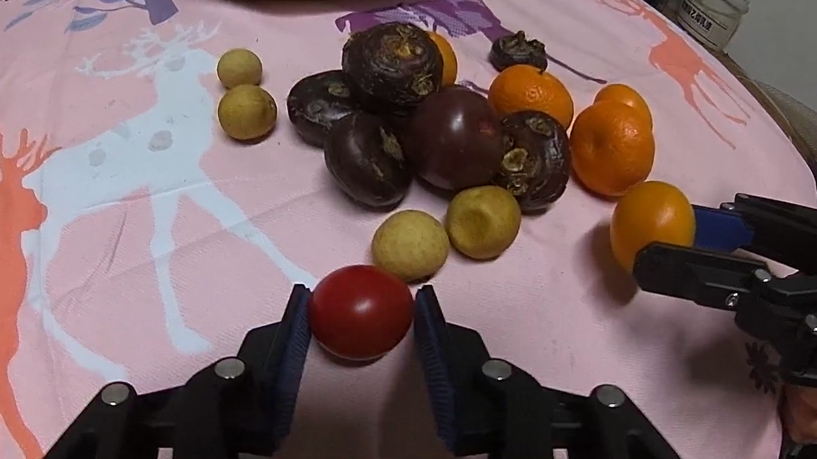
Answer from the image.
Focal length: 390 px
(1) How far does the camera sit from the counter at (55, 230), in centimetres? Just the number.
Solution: 13.0
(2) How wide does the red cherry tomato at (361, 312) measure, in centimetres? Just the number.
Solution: 3.0
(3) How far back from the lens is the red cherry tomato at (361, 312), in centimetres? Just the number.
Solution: 10.2
